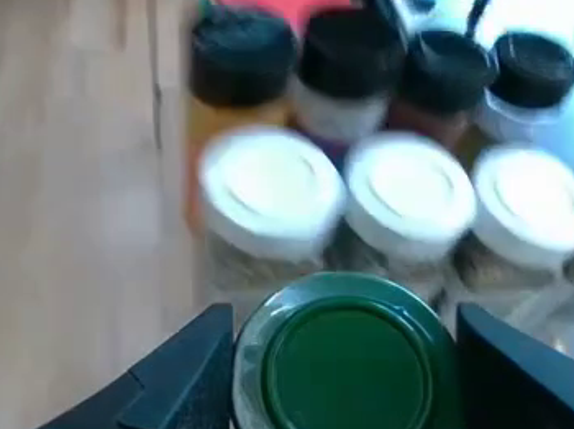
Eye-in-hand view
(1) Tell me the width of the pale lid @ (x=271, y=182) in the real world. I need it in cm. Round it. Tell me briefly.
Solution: Best guess: 4 centimeters.
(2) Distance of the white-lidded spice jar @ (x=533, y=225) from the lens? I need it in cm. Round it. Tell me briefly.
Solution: Roughly 18 centimeters from the viewpoint.
